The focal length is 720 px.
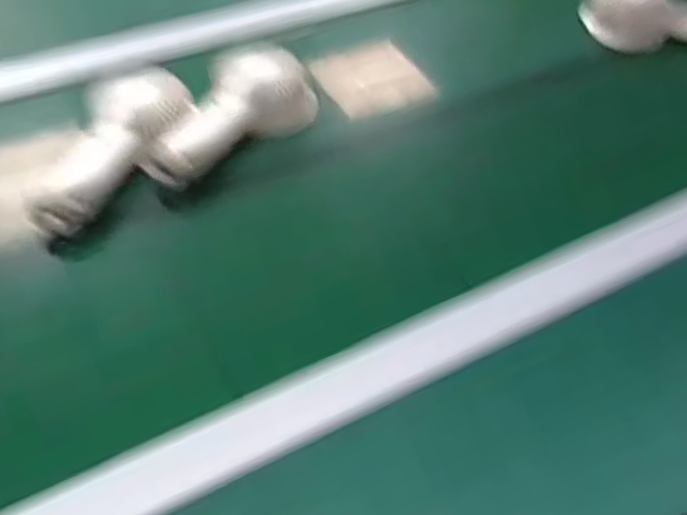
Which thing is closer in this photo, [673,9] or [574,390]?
[574,390]

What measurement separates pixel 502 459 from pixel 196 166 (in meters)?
0.343

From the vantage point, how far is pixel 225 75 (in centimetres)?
65.6

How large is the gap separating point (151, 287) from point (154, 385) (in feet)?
0.267

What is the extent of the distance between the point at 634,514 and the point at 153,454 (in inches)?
13.40

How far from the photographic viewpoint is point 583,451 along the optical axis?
0.482 meters

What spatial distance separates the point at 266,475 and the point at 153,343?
0.553ft

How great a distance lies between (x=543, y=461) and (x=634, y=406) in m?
0.076

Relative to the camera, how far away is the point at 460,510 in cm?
50.0

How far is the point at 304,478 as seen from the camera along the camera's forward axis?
528mm

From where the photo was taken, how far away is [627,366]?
495mm

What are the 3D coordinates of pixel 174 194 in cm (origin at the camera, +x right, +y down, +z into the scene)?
(-13.8, -5.3, 62.3)

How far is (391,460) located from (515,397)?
101 millimetres

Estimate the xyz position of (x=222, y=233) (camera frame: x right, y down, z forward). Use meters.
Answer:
(-0.105, -0.022, 0.661)

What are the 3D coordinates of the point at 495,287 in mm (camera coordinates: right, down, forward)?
(144, 28, 666)

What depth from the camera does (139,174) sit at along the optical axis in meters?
0.610

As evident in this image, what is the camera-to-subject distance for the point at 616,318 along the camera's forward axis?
0.501 metres

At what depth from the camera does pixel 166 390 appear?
24.92 inches

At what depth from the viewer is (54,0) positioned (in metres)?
2.024
